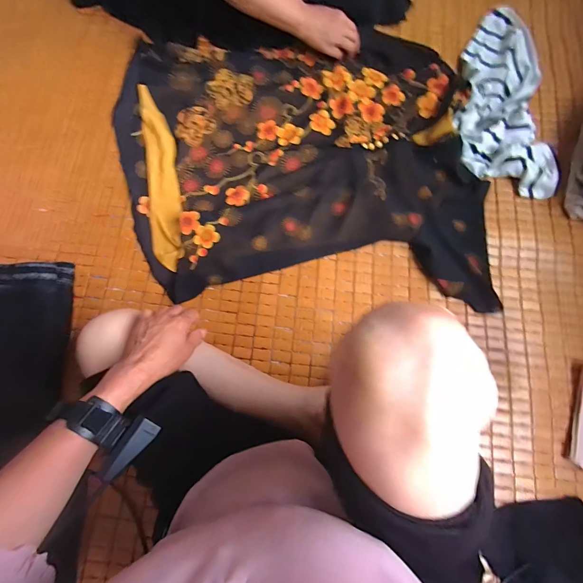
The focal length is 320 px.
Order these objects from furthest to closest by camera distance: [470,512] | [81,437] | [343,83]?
[343,83] > [81,437] > [470,512]

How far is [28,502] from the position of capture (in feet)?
0.92

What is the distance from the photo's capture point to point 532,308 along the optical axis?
0.61 m

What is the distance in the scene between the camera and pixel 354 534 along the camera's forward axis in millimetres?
238

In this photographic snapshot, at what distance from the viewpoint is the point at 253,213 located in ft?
2.07

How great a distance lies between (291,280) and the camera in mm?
610

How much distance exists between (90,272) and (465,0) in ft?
3.42

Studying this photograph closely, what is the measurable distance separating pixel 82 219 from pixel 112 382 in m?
0.42

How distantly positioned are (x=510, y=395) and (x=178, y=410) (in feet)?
1.81

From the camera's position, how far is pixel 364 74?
0.71 metres

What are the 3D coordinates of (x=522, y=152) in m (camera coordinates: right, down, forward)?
(0.462, -0.278, 0.647)

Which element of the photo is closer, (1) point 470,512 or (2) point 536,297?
(1) point 470,512

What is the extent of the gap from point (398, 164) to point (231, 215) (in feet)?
1.17

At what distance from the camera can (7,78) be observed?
0.68 meters

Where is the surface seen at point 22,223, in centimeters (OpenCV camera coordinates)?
(-52.0, -13.0, 62.5)

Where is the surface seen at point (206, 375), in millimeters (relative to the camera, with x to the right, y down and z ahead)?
(-122, 120, 464)

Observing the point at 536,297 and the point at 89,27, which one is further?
the point at 89,27

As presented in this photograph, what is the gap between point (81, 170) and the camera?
65.8 cm

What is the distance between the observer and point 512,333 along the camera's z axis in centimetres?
60.8

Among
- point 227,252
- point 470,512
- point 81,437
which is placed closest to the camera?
point 470,512

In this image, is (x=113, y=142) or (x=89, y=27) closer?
(x=113, y=142)

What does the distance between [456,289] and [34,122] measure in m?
0.90

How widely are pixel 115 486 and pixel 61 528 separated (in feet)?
0.26
